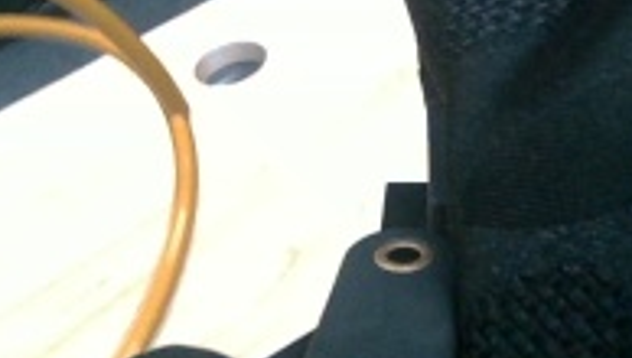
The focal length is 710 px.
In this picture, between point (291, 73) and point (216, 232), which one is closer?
point (216, 232)

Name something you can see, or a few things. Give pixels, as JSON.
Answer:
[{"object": "gold wire hoop", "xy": [70, 30]}]

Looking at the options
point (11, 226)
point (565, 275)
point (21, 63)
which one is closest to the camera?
point (565, 275)

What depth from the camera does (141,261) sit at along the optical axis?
38.2cm

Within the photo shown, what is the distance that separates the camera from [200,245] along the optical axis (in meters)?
0.379

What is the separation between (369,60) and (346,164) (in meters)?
0.095

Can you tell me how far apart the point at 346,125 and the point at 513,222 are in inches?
13.89

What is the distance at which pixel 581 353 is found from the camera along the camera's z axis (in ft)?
0.204

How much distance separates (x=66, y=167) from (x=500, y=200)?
0.415m

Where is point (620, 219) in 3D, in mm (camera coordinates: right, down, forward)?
(28, 4, 62)

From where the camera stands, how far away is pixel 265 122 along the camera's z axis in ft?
1.437

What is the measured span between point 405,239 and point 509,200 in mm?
17

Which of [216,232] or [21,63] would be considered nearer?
[216,232]

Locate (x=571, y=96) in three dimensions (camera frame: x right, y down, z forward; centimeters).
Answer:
(2.5, -0.8, 6.5)

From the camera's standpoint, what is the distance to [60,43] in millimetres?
1793

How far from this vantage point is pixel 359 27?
48.8cm

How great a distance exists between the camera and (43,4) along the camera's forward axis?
192.7 cm

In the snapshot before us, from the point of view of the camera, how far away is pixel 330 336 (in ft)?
0.227
